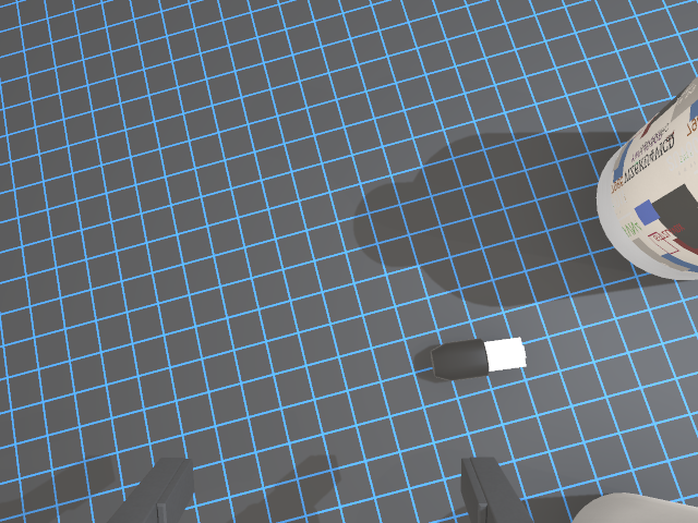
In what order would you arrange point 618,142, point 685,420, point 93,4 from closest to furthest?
point 685,420 < point 618,142 < point 93,4

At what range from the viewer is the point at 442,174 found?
234mm

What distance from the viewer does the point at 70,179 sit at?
0.247m

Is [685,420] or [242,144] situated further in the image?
[242,144]

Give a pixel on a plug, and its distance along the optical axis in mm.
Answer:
(476, 357), 205 mm

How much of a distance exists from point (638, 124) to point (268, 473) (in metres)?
0.220

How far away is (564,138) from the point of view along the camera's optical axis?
23.4 centimetres

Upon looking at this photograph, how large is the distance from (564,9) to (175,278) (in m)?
0.220

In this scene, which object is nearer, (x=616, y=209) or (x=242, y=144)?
(x=616, y=209)

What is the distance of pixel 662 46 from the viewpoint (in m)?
0.239

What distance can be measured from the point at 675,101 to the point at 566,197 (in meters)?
0.062

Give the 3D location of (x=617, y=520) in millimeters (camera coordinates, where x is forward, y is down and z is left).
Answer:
(170, 85, -88)

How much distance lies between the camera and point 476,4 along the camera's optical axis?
0.819 feet

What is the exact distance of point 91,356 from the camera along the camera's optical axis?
0.754 ft

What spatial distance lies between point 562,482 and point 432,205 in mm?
125

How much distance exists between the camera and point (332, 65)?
0.249 meters

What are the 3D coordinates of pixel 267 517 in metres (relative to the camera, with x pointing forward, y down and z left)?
(0.212, 0.104, 0.033)

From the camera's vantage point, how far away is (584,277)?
0.725ft
